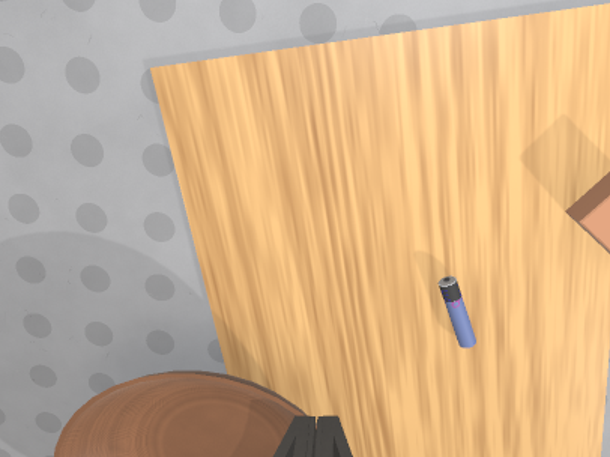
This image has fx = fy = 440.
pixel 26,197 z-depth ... 26.9 centimetres.
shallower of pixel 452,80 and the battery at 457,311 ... Pixel 452,80.
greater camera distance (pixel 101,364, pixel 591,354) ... Pixel 101,364.
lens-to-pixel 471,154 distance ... 22.5 centimetres.
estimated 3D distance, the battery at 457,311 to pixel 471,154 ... 8.9 centimetres.
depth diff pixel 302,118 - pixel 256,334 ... -5.2 centimetres.
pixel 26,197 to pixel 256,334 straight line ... 15.5 centimetres.
